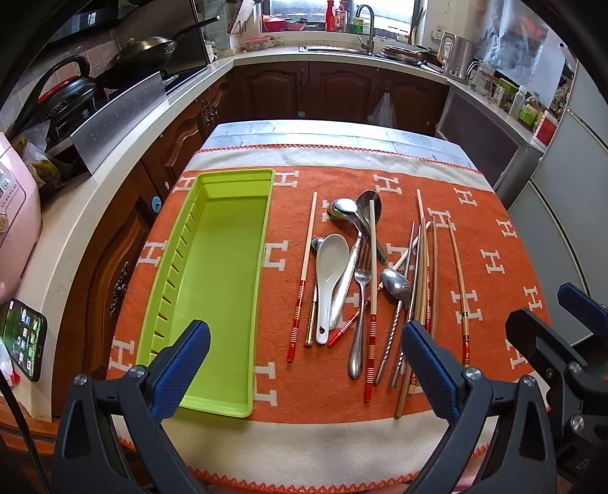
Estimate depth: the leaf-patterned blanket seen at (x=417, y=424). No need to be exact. leaf-patterned blanket not found
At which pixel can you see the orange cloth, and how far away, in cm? (x=494, y=243), 30 cm
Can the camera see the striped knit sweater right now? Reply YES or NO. NO
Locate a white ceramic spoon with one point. (x=330, y=266)
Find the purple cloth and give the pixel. not in frame
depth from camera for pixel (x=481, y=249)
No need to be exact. 30 cm
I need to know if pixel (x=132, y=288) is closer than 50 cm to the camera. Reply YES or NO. YES
